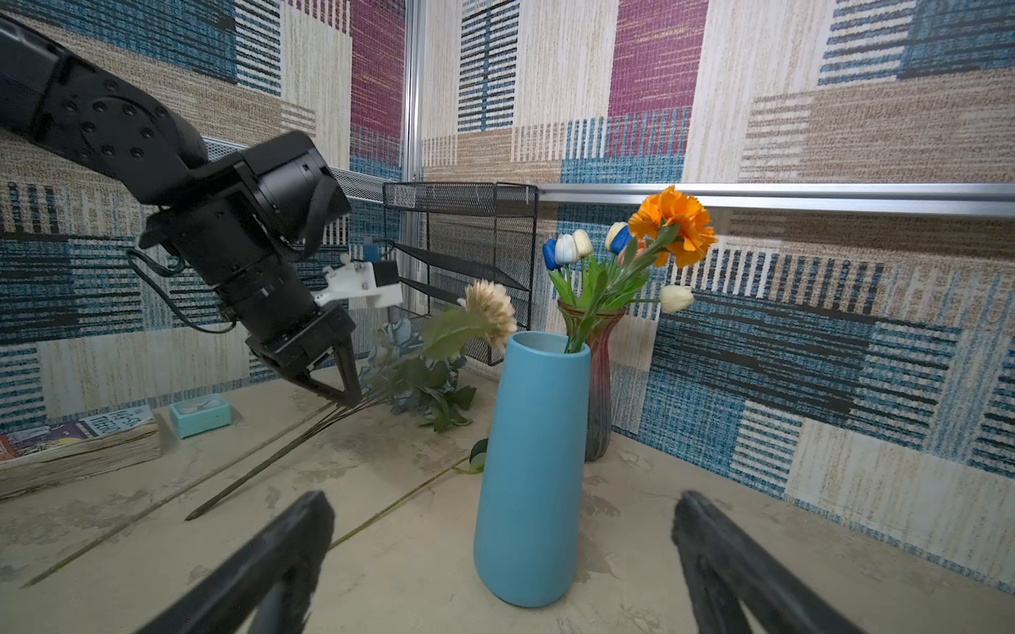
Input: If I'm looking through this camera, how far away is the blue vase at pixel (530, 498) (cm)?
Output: 29.3
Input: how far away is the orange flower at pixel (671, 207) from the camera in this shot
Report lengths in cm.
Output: 32.0
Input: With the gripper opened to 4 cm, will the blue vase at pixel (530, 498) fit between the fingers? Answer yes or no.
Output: no
